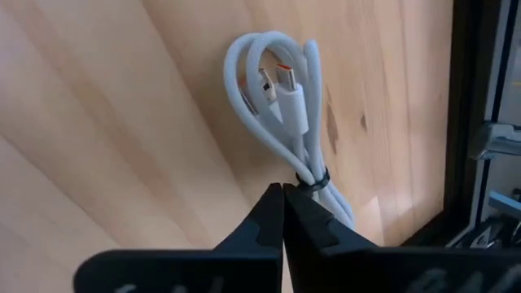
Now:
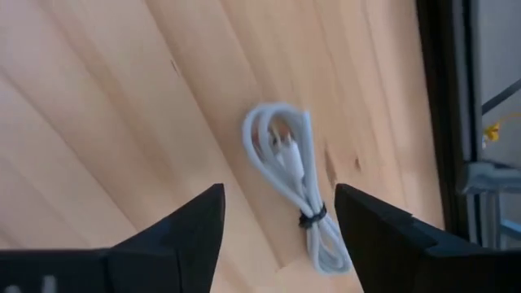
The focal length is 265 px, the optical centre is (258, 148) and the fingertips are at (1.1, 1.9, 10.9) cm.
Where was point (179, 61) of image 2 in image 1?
out of view
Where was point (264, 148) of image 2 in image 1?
[254, 96]
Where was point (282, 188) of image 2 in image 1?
[278, 148]
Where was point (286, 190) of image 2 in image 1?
[282, 152]
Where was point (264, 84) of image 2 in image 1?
[254, 9]
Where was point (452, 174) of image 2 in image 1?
[465, 135]
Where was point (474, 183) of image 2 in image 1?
[492, 145]
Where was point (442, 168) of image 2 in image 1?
[455, 128]
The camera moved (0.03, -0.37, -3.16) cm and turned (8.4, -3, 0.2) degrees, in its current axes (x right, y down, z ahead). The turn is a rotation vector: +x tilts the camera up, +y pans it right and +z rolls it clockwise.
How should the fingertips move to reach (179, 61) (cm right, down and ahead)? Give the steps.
Match in image 1: out of view, so can't triangulate
Estimated depth ≈ 11.7 cm
Right of the camera = (x - centre x) * depth / focal length = (179 - 258) * 11.7 / 265 = -3.5 cm
Down from the camera = (y - centre y) * depth / focal length = (61 - 148) * 11.7 / 265 = -3.8 cm
From the fingertips = (right, down, depth) - fingertips = (-3.5, -3.8, 11.7) - (1.1, 1.9, 10.9) = (-4.6, -5.7, 0.8) cm
Between the fingers? no
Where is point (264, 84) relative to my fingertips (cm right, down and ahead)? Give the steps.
Match in image 1: (254, 9)
Lens distortion: small
With the camera's turn undone = (254, 9) rotated by (-8.4, 3, -0.2) degrees = (267, 55)
Disparity in y = 55 - 84 = -29 px
Pixels from centre = 55 - 148 = -93 px
Depth = (focal length * move down - pixels from centre * move ahead) / disparity = (265 * (-0.37) - (-93) * (-3.16)) / (-29) = (-98.05 - 293.88) / (-29) = -391.93 / (-29) = 13.5 cm
Right of the camera = (x - centre x) * depth / focal length = (264 - 258) * 13.5 / 265 = 0.3 cm
Down from the camera = (y - centre y) * depth / focal length = (84 - 148) * 13.5 / 265 = -3.3 cm
From the fingertips = (right, down, depth) - fingertips = (0.3, -3.3, 13.5) - (1.1, 1.9, 10.9) = (-0.8, -5.2, 2.6) cm
Between the fingers? no
